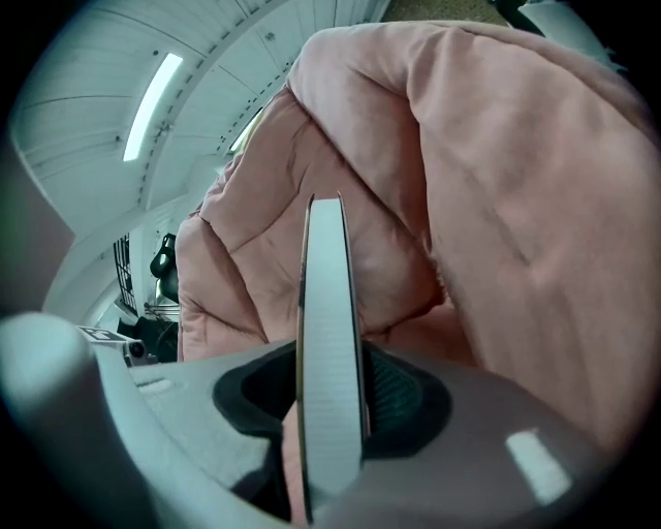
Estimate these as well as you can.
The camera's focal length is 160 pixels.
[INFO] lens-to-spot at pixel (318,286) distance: 10 cm
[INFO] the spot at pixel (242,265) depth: 36 cm
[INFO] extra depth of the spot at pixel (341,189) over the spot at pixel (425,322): 5 cm
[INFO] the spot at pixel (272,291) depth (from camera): 33 cm
